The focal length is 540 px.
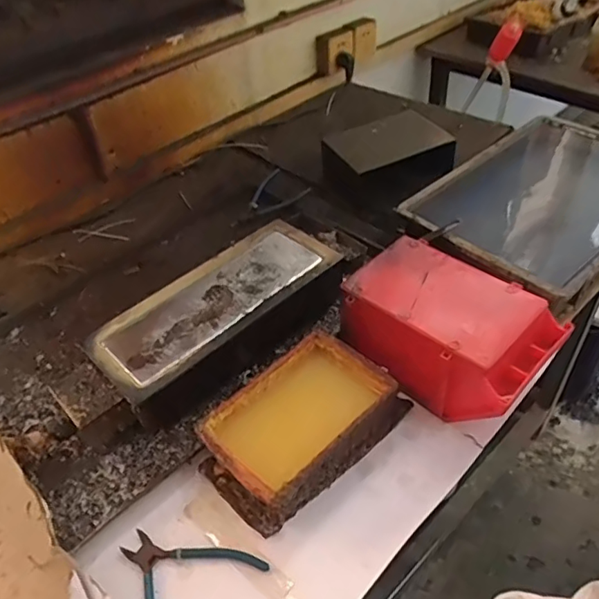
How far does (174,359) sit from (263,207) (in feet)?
1.368

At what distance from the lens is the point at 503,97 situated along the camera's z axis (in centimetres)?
166.9

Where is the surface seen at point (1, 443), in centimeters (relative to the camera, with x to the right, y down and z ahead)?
(-33.6, 16.2, 60.8)

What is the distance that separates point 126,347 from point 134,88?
0.634 meters

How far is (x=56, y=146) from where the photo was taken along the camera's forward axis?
3.321ft

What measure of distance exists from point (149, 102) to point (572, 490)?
4.535ft

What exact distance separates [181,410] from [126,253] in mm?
347

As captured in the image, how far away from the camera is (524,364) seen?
60.4cm

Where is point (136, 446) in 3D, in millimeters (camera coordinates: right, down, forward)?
(-197, 178, 651)

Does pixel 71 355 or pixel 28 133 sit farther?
pixel 28 133

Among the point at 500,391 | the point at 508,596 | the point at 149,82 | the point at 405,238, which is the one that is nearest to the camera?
the point at 508,596

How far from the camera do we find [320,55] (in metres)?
1.421

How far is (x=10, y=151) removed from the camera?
96.1cm

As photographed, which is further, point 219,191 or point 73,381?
point 219,191

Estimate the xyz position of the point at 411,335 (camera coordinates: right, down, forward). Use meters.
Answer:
(0.128, 0.041, 0.612)

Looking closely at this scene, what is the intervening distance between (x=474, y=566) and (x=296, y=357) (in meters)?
0.924

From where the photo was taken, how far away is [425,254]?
69.8 cm

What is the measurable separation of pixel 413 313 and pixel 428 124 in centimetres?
56.3

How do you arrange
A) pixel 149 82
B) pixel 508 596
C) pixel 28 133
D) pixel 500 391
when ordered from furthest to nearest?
pixel 149 82, pixel 28 133, pixel 500 391, pixel 508 596

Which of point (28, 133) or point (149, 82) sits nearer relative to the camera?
point (28, 133)

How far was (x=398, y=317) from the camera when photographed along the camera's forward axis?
620 mm

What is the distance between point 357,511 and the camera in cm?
56.9

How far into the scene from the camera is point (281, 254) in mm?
773
